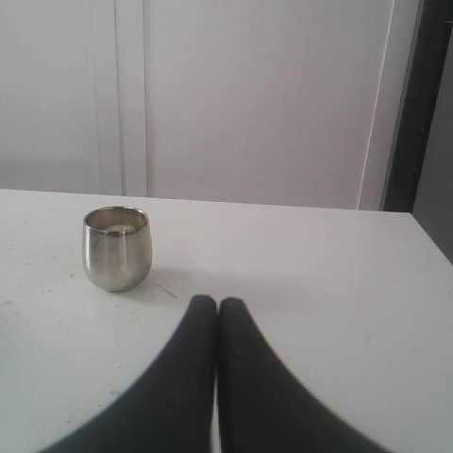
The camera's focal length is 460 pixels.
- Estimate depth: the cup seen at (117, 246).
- about 19.4 in
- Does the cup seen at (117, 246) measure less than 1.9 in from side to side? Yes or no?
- no
